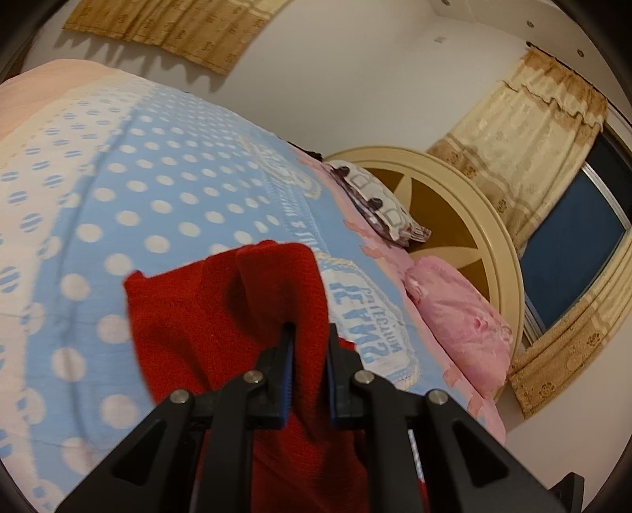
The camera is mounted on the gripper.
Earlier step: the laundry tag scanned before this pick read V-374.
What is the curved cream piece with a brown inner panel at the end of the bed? A headboard
How far away does the spot at pixel (433, 223) sit from the point where this was shot? [cm] 109.7 centimetres
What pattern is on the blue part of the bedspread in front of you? It has white polka dots, along with some white printed designs.
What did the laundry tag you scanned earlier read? The laundry tag read V-374.
Is the patterned pillow at (375, 197) set back farther from the camera than the pink pillow at (462, 315)? Yep
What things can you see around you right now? I can see a bed with a headboard, pillows, a red cloth item, curtains, a window and my black gripper.
depth check: the spot at pixel (320, 468) beyond the round cream headboard at (466, 221)? Nope
Report the depth value at the spot at pixel (183, 168). [cm] 35.4 centimetres
